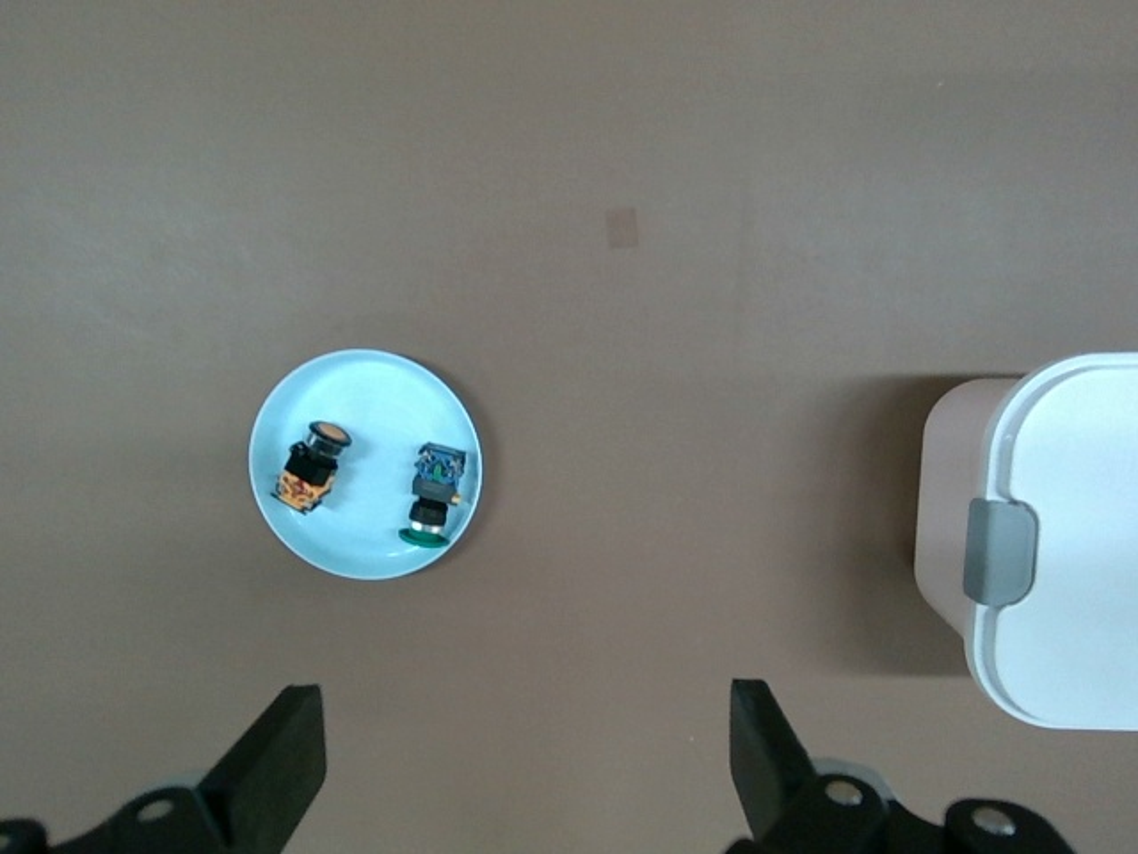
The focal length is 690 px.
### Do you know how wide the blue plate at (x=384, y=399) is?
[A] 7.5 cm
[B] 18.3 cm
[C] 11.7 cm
B

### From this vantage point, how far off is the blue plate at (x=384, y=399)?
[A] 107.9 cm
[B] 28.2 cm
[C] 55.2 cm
C

